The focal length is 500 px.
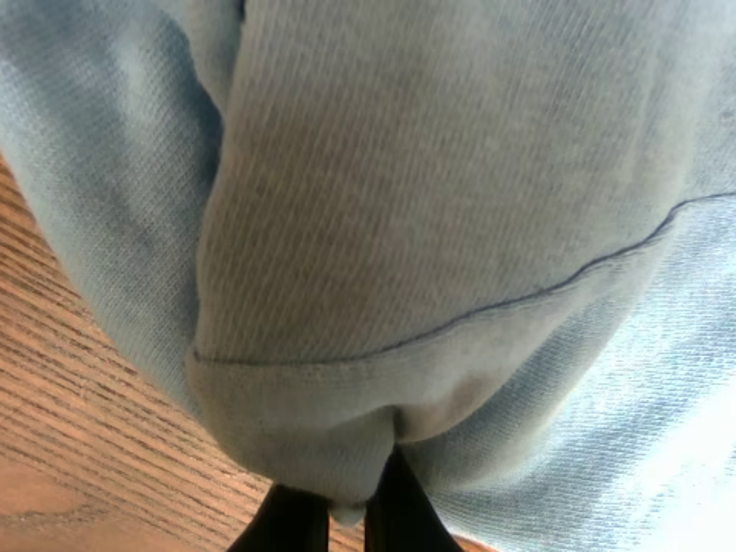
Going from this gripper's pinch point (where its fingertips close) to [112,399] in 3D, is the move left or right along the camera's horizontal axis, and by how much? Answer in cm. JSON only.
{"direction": "left", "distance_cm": 4.7}

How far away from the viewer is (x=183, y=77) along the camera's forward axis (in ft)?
0.231

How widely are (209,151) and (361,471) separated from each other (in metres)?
0.056

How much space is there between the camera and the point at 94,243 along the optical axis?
80 millimetres

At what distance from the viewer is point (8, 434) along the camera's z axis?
9.9cm

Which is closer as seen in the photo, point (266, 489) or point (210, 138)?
point (210, 138)

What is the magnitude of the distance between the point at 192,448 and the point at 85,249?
0.047 m

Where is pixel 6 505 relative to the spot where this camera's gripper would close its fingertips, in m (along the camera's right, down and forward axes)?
(-0.076, 0.017, 0.012)

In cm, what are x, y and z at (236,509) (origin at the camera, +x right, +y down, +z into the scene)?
(-2.9, 5.2, 10.9)

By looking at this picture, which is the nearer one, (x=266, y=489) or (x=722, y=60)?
(x=722, y=60)

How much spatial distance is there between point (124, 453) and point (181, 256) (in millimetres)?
50

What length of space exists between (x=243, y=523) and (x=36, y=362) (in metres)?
0.056

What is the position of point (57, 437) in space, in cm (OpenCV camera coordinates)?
(-6.4, 3.3, 10.0)

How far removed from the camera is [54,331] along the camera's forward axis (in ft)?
0.296

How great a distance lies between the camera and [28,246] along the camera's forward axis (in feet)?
0.275

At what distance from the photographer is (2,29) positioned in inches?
2.61

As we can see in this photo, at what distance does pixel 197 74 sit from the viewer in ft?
0.230

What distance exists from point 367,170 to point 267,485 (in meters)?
0.074

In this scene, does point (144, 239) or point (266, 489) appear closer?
point (144, 239)

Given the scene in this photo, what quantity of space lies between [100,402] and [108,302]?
0.083ft

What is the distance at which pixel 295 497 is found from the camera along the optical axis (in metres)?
0.066

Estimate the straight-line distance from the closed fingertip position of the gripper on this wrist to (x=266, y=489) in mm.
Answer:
26

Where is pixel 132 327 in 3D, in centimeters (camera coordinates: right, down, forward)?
(-4.2, 0.9, 8.7)

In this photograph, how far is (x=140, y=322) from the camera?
0.086 meters
